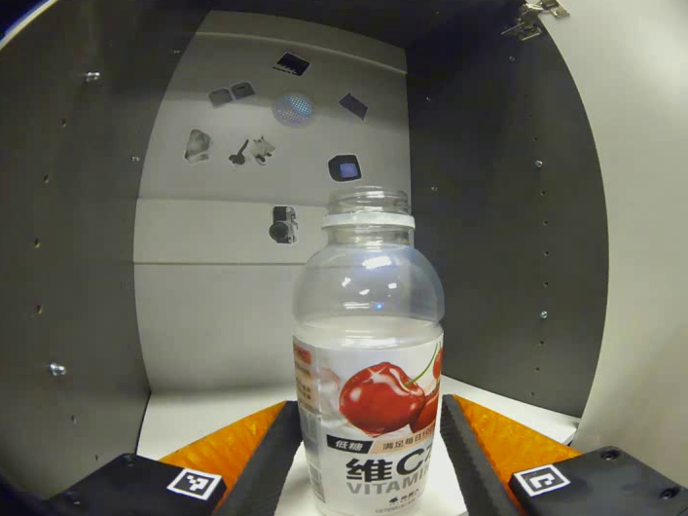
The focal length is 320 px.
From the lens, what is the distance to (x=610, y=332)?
0.165 metres

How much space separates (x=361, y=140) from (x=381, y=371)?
0.377 meters

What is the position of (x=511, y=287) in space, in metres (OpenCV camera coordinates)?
(0.164, 0.033, 0.273)

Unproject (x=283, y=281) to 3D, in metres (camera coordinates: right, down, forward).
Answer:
(-0.069, 0.030, 0.347)

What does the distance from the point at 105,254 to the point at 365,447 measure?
0.770 feet

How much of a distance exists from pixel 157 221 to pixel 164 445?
0.815 feet

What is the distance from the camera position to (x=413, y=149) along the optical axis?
16.71 inches

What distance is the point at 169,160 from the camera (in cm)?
29.8

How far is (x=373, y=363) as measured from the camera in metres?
0.100

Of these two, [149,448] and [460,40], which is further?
[460,40]

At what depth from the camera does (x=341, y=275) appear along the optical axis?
115 millimetres

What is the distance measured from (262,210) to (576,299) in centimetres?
33.1

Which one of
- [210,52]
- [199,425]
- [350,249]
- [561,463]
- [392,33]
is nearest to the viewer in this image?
[561,463]

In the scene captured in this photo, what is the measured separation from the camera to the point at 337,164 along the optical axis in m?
0.385

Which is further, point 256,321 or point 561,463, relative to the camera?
point 256,321

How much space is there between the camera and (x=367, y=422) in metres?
0.100

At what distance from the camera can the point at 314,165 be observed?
37.2cm

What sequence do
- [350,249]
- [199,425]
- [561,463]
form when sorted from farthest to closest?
1. [199,425]
2. [350,249]
3. [561,463]

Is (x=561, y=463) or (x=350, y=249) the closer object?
(x=561, y=463)

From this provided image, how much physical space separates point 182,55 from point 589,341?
23.12 inches

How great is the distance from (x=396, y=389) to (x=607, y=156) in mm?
247

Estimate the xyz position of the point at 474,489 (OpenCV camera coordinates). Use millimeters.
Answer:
(42, 88, 70)

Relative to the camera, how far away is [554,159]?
0.224 metres
